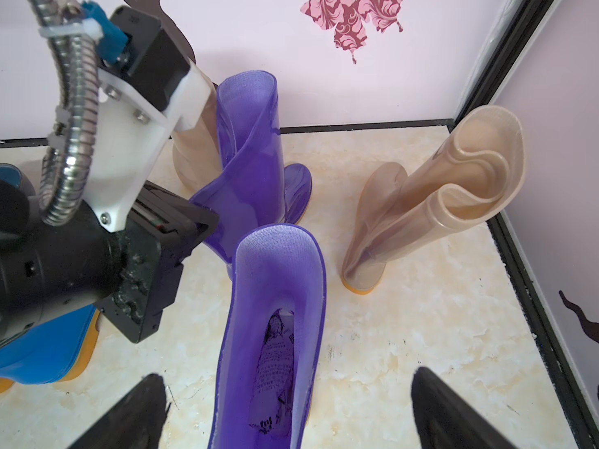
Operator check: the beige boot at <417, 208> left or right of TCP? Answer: right
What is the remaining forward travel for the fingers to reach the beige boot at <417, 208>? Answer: 14.7 centimetres
